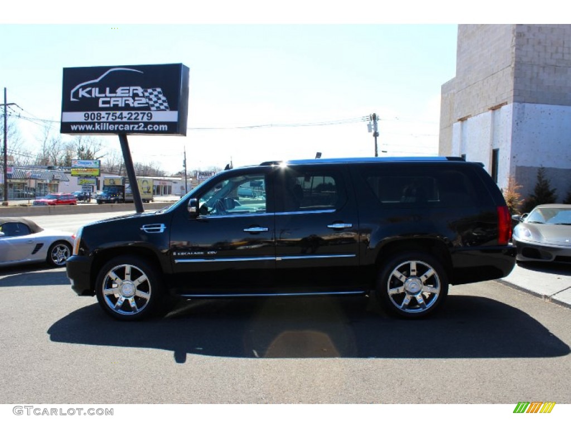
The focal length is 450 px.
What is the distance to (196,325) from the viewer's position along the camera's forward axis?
5.30m

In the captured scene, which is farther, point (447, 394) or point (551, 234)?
point (551, 234)

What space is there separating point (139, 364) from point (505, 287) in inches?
231

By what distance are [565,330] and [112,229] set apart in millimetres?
5385

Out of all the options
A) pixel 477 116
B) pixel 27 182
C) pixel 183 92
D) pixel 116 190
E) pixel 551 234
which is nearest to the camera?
pixel 551 234

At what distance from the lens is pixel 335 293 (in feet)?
17.4

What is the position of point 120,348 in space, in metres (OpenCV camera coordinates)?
(-1.70, 1.38, 4.58)

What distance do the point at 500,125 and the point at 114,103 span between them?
1667 cm

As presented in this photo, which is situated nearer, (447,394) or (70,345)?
(447,394)

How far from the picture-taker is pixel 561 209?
9.72m

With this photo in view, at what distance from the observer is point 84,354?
4418mm

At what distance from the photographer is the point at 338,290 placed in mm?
5355

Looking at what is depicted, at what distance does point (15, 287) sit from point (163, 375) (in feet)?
17.1

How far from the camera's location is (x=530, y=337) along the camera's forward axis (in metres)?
4.76

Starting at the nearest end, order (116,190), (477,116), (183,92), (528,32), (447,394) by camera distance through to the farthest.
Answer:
(447,394) → (183,92) → (528,32) → (477,116) → (116,190)

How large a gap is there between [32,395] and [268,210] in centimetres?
296

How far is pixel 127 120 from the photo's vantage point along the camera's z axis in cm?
1305

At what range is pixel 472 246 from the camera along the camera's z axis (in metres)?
5.38

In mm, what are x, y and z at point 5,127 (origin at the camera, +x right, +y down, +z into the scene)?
(-24099, -7473, 38406)

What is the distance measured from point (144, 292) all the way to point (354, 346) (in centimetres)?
261

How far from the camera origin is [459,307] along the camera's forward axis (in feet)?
19.6

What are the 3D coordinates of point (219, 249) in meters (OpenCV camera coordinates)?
(-0.78, 0.43, 5.28)

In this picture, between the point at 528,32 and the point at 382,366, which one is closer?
the point at 382,366
